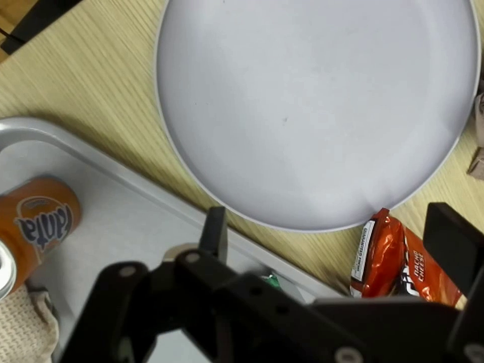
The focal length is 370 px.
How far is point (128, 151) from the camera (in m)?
0.313
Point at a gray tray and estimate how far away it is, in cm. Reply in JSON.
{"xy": [138, 221], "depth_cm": 32.5}
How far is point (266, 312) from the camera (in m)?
0.081
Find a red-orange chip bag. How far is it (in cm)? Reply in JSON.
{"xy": [396, 268], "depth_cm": 29.5}
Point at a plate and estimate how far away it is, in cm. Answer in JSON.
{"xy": [315, 89], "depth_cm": 31.0}
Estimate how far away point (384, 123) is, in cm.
32.2
